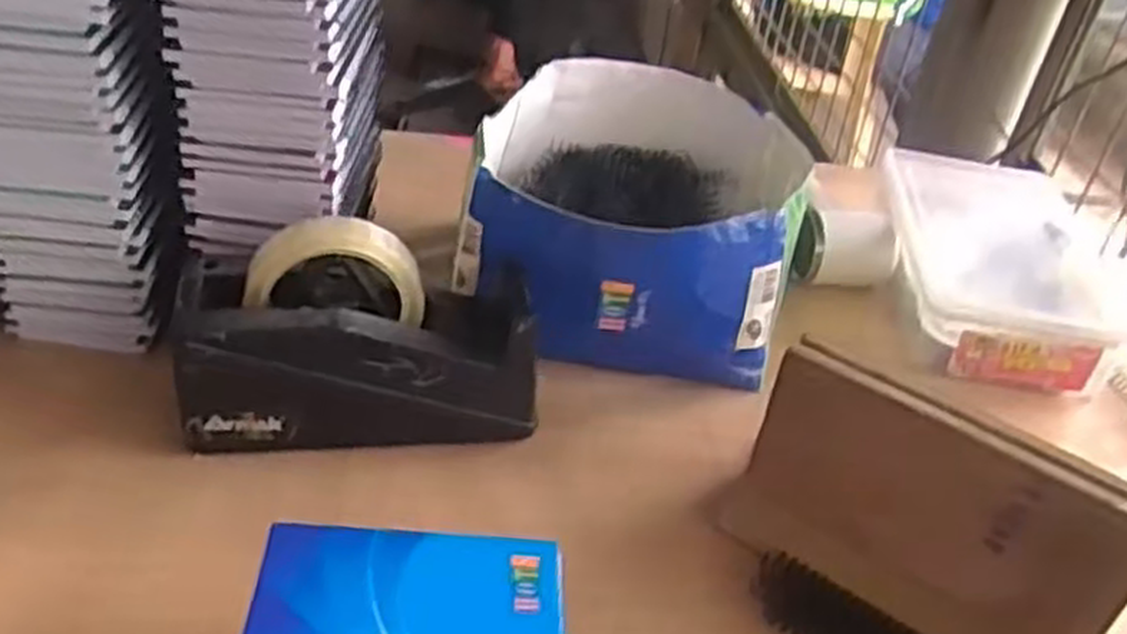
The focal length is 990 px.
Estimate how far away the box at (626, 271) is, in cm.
72.0
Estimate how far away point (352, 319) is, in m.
0.546
